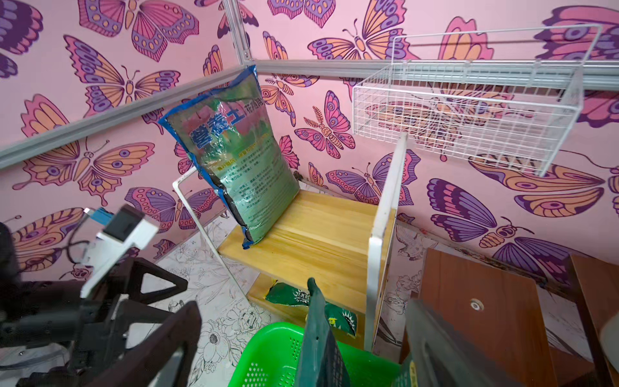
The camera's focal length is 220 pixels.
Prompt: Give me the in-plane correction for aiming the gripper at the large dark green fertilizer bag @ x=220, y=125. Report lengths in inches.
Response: left: 5.0 in, up: 0.9 in

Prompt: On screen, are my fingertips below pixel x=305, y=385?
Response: no

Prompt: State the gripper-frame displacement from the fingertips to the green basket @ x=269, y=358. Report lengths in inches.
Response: left: 2.6 in, down: 13.8 in, forward: 6.6 in

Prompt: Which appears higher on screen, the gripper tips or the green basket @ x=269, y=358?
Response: the gripper tips

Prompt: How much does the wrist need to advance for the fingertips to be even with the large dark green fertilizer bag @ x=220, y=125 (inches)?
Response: about 10.4 in

